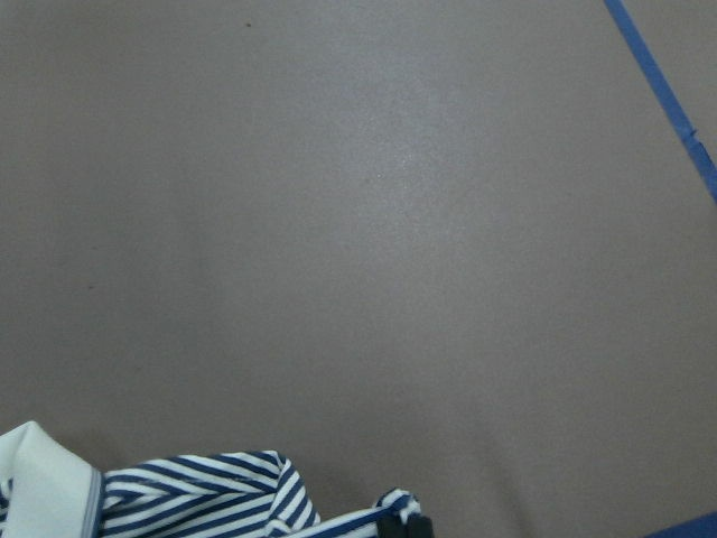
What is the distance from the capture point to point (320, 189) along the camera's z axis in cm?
27.7

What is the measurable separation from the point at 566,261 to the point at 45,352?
0.857 ft

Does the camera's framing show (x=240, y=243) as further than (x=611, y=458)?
Yes

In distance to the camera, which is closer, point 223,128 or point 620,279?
point 620,279

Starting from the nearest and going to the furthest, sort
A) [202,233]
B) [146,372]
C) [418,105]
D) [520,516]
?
[520,516] → [146,372] → [202,233] → [418,105]

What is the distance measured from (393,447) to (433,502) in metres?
0.03

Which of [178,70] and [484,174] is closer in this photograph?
[484,174]

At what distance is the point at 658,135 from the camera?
11.12 inches

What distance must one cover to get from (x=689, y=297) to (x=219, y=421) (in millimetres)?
235

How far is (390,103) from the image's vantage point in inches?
11.53

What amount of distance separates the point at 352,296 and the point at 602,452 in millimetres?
134

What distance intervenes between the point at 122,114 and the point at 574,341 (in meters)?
0.27

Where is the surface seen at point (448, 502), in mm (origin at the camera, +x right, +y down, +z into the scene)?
(39, 103, 227)

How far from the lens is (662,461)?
0.23 meters

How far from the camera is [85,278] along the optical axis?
0.865ft

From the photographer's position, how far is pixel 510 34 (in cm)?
30.6

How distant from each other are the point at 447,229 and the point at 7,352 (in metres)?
0.23

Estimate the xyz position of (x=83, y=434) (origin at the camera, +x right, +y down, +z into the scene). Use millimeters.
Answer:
(-128, 77, 240)

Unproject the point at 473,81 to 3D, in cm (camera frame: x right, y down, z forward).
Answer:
(6.5, -10.6, 29.6)

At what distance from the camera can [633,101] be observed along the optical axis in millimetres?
290

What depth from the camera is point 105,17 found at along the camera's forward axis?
1.038ft

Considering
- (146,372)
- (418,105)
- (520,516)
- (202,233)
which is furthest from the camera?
(418,105)

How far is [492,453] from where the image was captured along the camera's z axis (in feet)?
0.77
